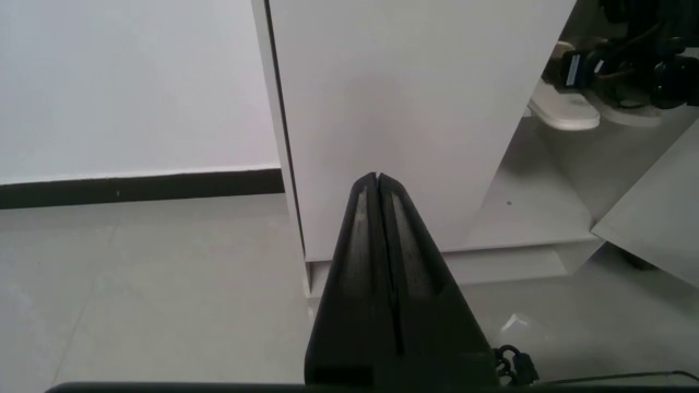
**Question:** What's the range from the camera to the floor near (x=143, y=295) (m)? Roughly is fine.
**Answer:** 0.58

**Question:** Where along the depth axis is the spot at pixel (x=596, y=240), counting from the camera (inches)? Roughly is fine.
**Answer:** 21

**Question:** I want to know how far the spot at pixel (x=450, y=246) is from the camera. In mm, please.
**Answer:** 486

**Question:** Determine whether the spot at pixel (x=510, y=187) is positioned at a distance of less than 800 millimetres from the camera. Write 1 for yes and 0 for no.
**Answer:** 1

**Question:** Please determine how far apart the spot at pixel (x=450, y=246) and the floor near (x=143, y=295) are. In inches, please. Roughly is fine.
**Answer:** 19

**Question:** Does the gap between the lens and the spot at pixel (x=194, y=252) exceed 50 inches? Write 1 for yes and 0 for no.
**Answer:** 0

